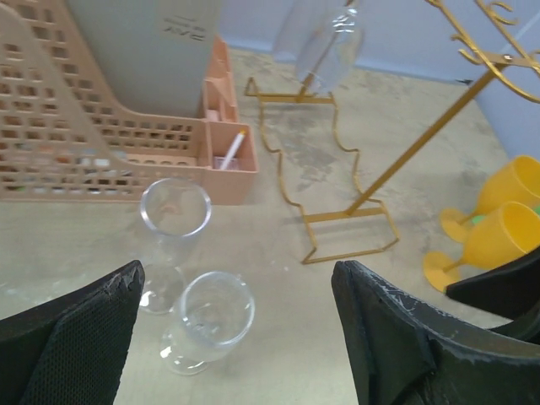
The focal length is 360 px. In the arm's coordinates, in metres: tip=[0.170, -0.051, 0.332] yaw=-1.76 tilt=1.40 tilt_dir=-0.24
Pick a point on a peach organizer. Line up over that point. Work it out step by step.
Peach organizer: at (60, 147)
Going straight down, the gripper lands at: (194, 343)
Gap right in the picture ≈ -0.157 m
Gap up in the picture ≈ 0.198 m
Picture right, in the arm's axes = (cos(yaw), sin(yaw)) = (cos(-1.76), sin(-1.76)) = (-0.188, -0.982)
Picture up, in the arm's axes = (-sin(yaw), cos(yaw)) = (0.982, -0.188)
Move = gap right * picture right + gap up * picture up = -0.157 * (-0.188, -0.982) + 0.198 * (0.982, -0.188) = (0.224, 0.117) m
Goal = tip + move = (0.170, -0.051) + (0.224, 0.117) = (0.394, 0.066) m
Distance to move = sqrt(0.224^2 + 0.117^2) = 0.253 m
Already lined up (within 0.02 m)? 0.253 >= 0.02, so no
